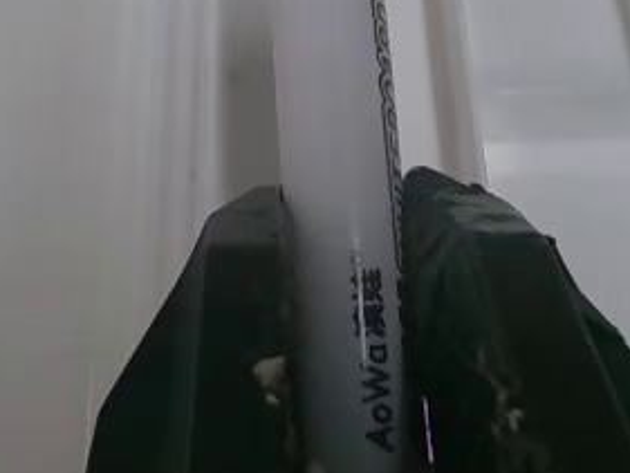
- distance the point at (373, 348) to the point at (462, 364) (cm): 1.5
- distance the point at (126, 263) to the white barrel at pixel (321, 41) (cm): 5.7
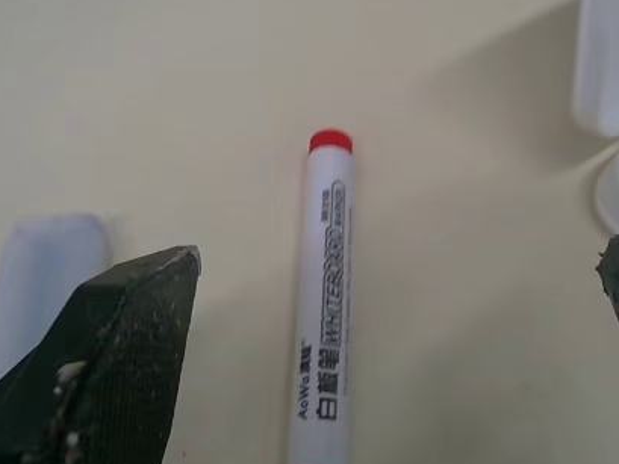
- distance the purple marker at pixel (31, 290) to the point at (416, 85) (cm): 13.4
- distance the point at (21, 303) to the point at (288, 416) (cm): 7.4
